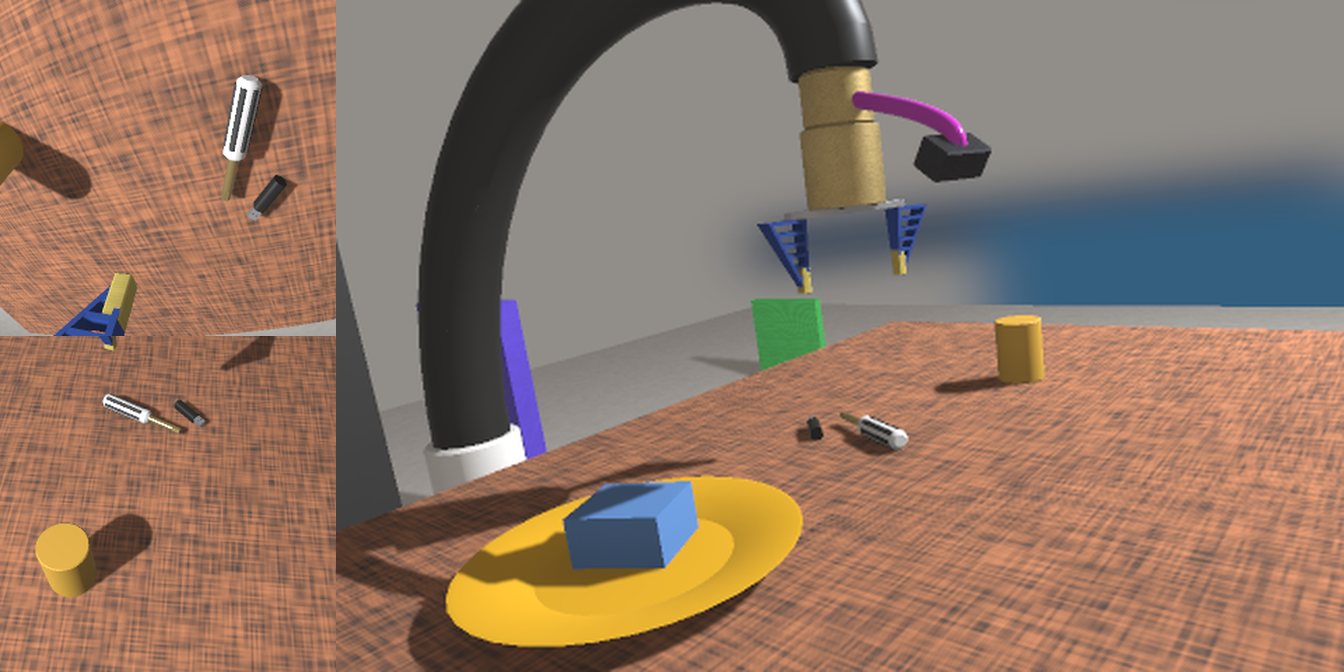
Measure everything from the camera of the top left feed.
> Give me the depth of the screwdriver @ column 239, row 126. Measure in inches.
8.9 inches.
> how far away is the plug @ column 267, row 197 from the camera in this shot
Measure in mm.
265 millimetres.
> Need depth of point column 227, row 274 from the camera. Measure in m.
0.349 metres.
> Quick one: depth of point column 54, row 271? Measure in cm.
41.1 centimetres.
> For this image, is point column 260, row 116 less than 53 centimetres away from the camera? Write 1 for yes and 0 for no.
1
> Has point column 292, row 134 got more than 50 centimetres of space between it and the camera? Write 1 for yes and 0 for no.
0
